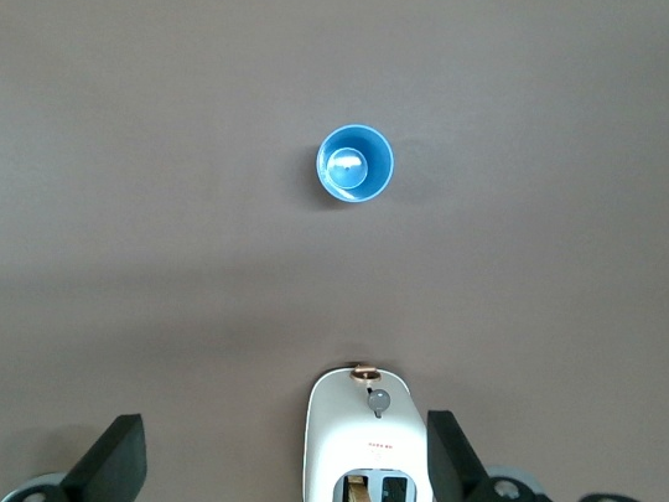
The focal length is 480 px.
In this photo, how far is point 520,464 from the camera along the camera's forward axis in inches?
27.00

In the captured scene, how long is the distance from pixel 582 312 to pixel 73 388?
701mm

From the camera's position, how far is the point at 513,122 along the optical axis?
24.43 inches

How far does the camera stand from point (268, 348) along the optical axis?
645 millimetres

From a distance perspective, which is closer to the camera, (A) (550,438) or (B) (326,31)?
(B) (326,31)

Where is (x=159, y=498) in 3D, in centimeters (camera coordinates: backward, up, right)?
(-66.7, -35.0, -24.8)

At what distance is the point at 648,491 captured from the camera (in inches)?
27.61

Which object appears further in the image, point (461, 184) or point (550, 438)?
point (550, 438)

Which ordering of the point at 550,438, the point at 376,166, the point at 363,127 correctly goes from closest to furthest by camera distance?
the point at 363,127 → the point at 376,166 → the point at 550,438

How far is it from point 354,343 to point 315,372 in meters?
0.067

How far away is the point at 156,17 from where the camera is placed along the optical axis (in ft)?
1.905

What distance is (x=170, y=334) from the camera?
0.636 m

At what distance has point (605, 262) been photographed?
652 millimetres

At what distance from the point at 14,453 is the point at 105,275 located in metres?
0.288

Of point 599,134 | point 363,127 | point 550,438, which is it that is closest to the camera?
point 363,127

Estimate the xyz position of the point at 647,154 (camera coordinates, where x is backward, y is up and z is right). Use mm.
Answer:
(-634, 127, 409)

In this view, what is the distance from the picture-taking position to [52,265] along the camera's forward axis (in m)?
0.616

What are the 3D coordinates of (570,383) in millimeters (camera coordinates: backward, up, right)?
(-673, -184, 326)

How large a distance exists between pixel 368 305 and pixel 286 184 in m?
0.193

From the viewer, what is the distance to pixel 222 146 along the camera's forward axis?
0.607 metres

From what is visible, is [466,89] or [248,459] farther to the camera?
[248,459]

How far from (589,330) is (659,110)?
30.1cm

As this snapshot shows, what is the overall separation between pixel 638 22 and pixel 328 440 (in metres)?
0.633
